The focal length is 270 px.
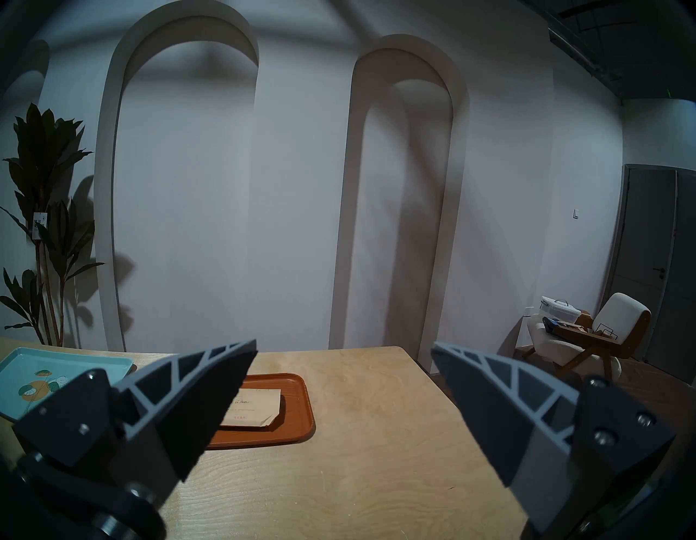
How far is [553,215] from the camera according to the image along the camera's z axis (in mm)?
2242

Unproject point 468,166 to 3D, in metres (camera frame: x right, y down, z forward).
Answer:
(0.811, -0.670, 1.657)

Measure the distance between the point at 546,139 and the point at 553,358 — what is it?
5.408 feet

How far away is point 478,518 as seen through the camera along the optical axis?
0.271 metres

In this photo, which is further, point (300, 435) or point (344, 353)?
point (344, 353)

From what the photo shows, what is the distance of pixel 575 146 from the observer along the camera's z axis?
216.9 centimetres

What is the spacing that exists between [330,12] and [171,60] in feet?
3.043

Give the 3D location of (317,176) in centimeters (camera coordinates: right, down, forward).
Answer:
(-14.9, -50.7, 142.6)

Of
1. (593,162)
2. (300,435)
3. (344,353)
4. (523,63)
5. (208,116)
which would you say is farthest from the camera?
(593,162)

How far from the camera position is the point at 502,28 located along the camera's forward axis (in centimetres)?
151.3

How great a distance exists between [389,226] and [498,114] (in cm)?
108.5

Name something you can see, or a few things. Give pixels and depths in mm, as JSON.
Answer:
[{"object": "plain envelope", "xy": [255, 408], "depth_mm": 413}, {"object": "orange-brown tray", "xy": [301, 410], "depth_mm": 452}]

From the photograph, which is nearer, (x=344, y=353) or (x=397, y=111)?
(x=344, y=353)

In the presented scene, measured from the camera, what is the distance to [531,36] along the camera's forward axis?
1585 mm

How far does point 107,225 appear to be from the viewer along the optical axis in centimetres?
127.5

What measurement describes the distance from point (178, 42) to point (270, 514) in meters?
2.022

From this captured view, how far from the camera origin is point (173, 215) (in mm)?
1421

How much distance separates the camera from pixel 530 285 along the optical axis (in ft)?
6.700
